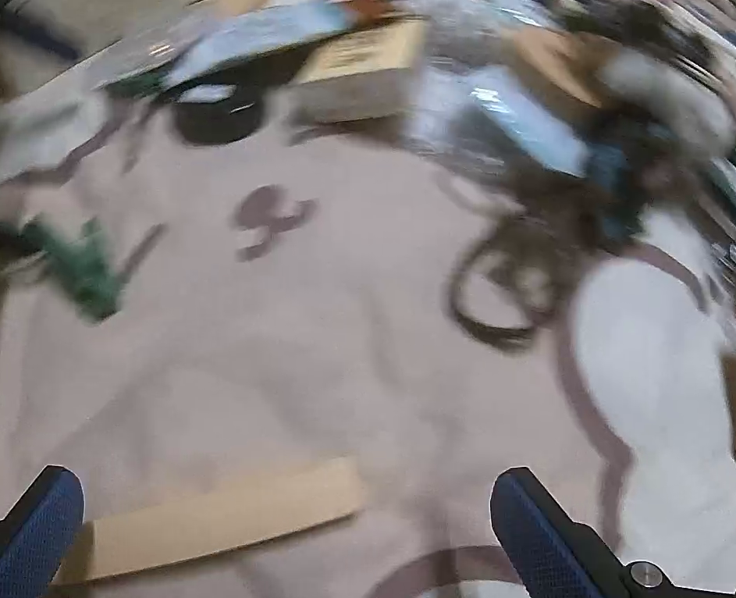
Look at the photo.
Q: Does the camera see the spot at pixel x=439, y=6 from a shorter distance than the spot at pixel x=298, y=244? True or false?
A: False
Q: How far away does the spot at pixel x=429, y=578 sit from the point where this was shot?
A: Approximately 12.7 centimeters
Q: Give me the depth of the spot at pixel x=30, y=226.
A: Approximately 16.6 centimeters
